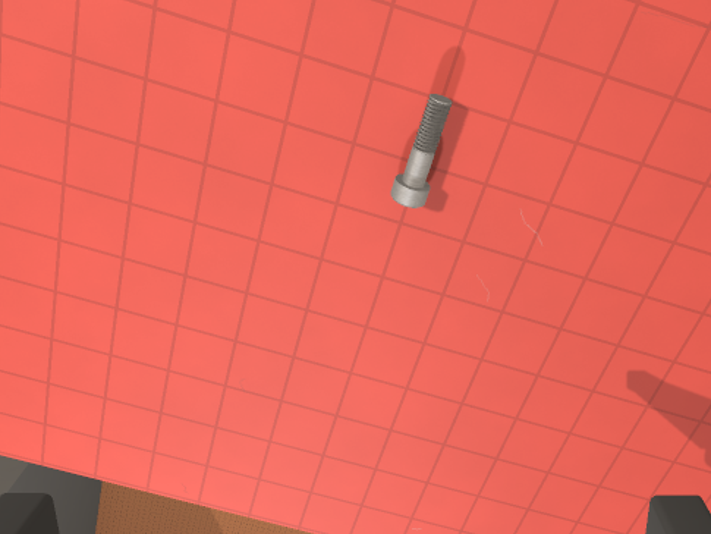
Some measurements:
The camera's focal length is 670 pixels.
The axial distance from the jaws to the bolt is 18.1 cm.
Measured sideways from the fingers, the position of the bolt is 1.1 cm right.
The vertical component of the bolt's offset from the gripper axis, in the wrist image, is 2.0 cm up.
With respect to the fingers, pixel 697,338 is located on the right.
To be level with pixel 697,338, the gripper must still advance 20.1 cm.
